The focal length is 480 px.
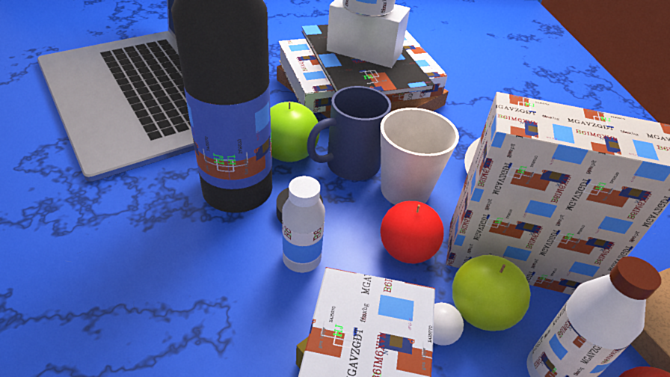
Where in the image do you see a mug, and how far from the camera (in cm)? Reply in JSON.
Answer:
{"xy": [352, 133], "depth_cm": 58.4}

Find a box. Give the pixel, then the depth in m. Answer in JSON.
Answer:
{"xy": [367, 34], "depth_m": 0.693}

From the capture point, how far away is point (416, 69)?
0.716 meters

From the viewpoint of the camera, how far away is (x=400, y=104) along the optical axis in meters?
0.724

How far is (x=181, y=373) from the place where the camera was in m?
0.435

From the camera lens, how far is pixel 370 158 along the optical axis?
61.6 cm

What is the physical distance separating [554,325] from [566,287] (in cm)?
12.0

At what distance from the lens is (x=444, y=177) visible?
653mm

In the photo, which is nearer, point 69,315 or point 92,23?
point 69,315

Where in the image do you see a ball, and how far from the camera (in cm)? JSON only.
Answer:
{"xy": [446, 324], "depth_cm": 44.8}

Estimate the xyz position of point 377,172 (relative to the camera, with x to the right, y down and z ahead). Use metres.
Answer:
(0.057, -0.022, 0.649)

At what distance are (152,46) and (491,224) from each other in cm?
64.5

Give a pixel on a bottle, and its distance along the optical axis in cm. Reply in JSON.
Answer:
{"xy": [303, 225], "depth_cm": 47.1}

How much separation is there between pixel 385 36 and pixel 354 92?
0.119 meters

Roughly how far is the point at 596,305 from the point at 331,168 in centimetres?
36.2

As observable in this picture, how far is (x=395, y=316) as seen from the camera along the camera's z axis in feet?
0.861

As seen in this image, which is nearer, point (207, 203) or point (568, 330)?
point (568, 330)

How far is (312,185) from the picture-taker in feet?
1.528

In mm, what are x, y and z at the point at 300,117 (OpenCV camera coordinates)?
(-43, -90, 609)

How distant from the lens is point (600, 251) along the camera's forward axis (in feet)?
1.559

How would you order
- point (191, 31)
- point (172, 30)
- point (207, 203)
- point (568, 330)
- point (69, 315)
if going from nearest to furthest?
point (568, 330)
point (191, 31)
point (69, 315)
point (207, 203)
point (172, 30)
